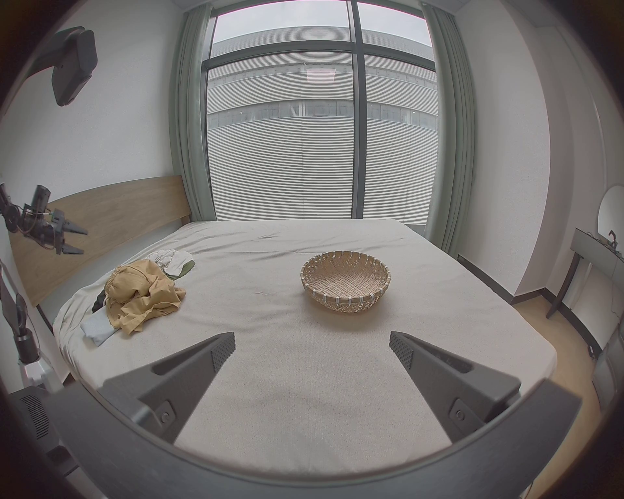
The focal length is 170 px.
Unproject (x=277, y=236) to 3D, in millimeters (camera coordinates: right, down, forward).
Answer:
(-206, -77, 1013)

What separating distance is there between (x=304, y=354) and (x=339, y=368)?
8.1cm

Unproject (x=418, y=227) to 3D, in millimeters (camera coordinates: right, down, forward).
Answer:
(1055, -217, 1485)

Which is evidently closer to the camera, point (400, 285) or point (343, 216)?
point (400, 285)

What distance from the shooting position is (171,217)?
1.170 m

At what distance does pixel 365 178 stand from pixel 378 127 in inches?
18.36

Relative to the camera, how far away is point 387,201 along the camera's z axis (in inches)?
55.41

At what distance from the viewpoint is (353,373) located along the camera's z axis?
28.2 cm

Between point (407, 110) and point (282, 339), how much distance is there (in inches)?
72.51

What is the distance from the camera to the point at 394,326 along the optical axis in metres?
0.380

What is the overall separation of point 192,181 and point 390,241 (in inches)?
66.54

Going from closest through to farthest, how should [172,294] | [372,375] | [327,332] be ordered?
[372,375]
[327,332]
[172,294]

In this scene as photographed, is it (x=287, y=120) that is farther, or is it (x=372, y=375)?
(x=287, y=120)

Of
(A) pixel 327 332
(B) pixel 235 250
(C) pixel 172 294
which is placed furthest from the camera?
(B) pixel 235 250

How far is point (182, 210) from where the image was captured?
1308mm

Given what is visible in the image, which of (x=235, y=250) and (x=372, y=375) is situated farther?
(x=235, y=250)

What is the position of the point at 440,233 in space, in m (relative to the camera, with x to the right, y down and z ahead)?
(1.226, -0.153, 1.350)

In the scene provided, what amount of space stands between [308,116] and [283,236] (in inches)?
43.31

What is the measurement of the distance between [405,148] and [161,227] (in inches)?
86.57

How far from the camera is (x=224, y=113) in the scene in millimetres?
1192

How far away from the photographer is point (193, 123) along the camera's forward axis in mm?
1045

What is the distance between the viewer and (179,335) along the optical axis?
1.154ft

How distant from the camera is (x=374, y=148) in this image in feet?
4.067
